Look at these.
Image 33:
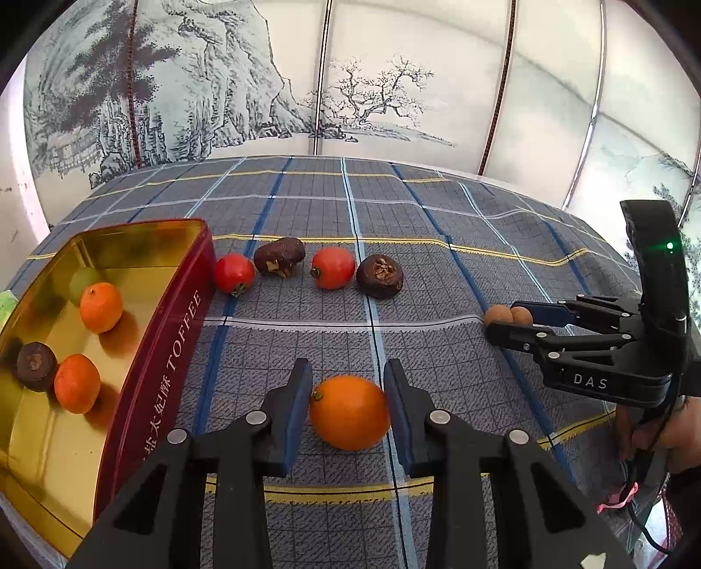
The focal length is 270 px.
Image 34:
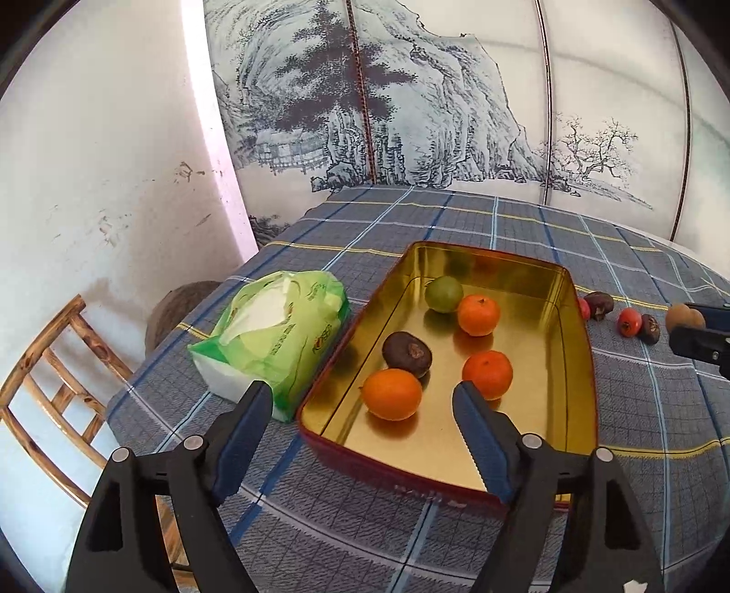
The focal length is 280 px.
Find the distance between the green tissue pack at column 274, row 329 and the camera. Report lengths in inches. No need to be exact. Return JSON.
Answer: {"value_in": 8}
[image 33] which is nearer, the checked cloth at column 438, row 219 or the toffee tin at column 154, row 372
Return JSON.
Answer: {"value": "toffee tin"}
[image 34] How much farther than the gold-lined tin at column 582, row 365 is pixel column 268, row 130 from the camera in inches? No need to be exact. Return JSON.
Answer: {"value_in": 21}
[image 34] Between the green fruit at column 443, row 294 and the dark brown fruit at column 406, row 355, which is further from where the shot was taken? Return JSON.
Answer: {"value": "green fruit"}
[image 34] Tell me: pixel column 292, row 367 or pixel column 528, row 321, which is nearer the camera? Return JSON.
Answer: {"value": "pixel column 292, row 367"}
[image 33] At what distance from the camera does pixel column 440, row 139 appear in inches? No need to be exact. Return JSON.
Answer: {"value_in": 24}
